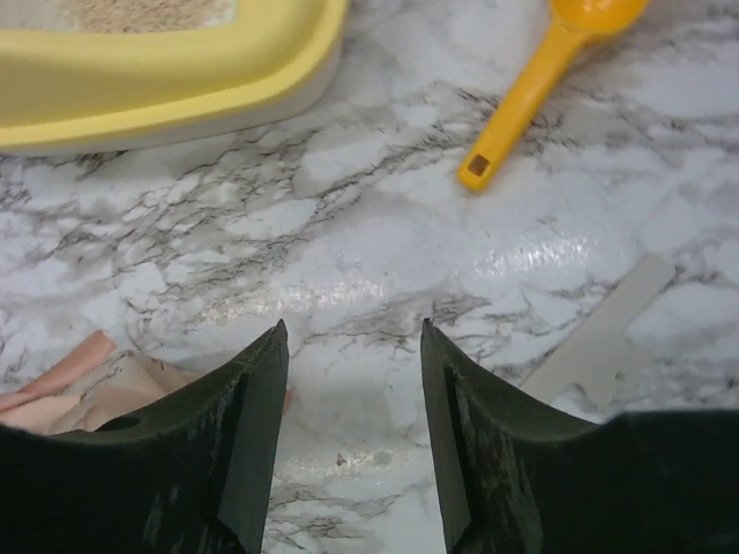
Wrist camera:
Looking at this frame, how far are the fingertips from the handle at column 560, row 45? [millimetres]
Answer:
approximately 240 mm
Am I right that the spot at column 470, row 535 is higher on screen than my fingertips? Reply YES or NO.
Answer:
NO
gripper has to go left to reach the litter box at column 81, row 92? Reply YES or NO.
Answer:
YES
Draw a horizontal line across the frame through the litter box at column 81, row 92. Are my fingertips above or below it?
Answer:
below
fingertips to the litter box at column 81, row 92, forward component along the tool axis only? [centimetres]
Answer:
approximately 17.8 cm
